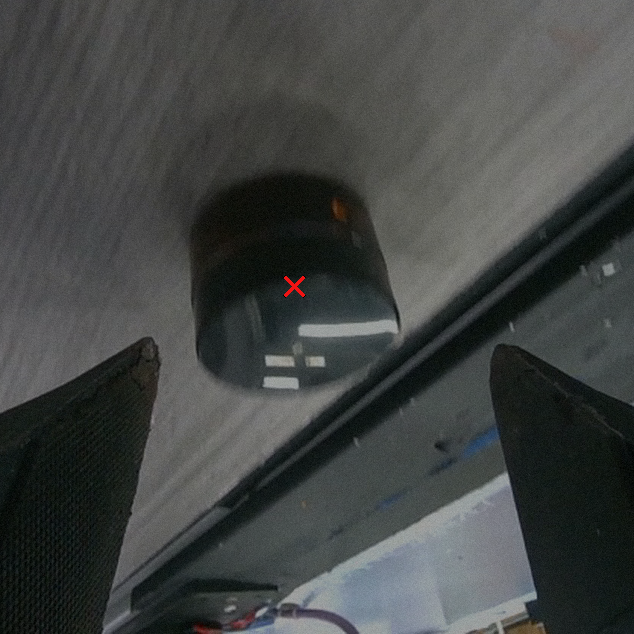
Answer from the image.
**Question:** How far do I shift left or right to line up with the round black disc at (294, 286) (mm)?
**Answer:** 6 millimetres to the left

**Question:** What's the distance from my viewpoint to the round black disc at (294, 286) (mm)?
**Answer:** About 115 millimetres

